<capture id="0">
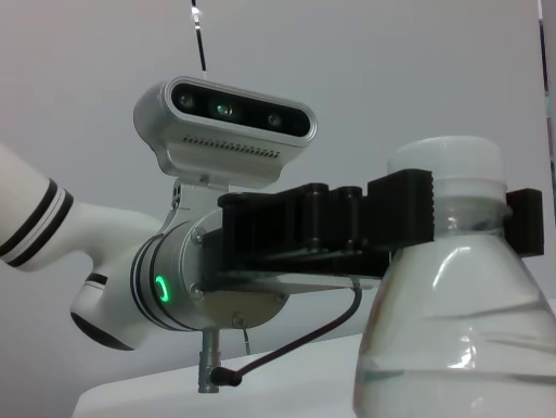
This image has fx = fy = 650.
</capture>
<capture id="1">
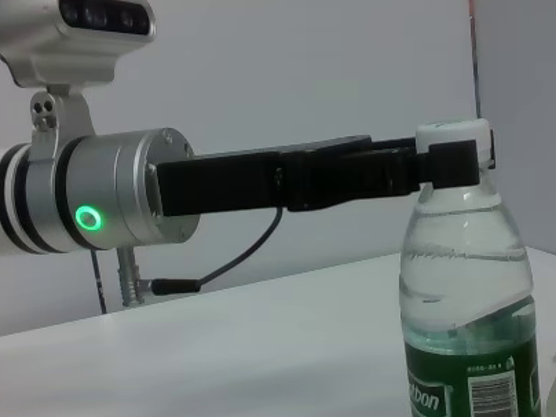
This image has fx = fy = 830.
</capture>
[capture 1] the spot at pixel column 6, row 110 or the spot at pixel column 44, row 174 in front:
the spot at pixel column 44, row 174
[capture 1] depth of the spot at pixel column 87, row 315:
80 cm
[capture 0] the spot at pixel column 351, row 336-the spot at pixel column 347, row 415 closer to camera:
the spot at pixel column 347, row 415
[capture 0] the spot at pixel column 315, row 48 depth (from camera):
76 cm
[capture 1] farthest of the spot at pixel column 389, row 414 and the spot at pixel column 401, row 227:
the spot at pixel column 401, row 227
